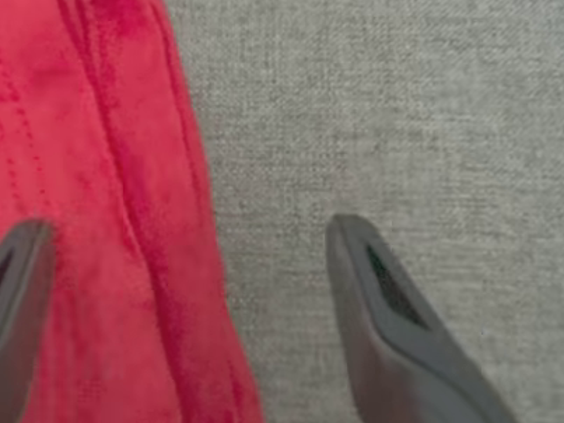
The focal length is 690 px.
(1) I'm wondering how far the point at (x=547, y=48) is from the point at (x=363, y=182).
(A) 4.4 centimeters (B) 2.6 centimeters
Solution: A
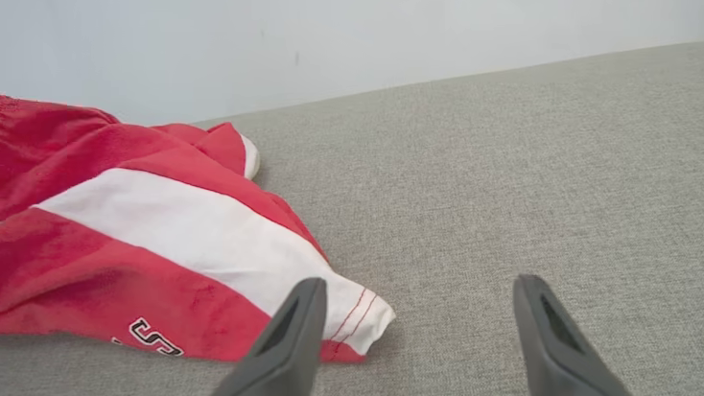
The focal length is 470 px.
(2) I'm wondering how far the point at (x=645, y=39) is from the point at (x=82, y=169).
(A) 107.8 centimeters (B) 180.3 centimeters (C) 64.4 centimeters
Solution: C
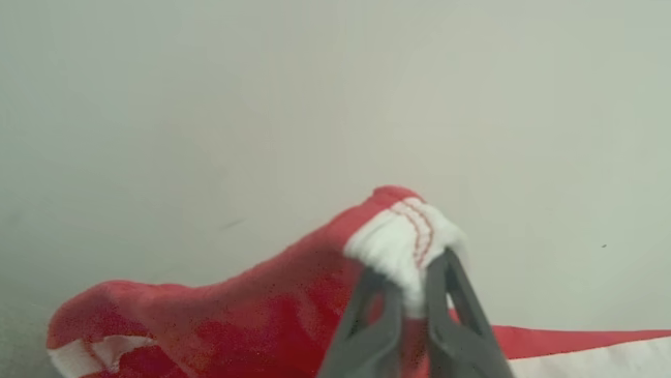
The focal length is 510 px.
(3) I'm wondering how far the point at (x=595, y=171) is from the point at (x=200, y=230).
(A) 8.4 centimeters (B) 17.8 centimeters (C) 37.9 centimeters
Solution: C
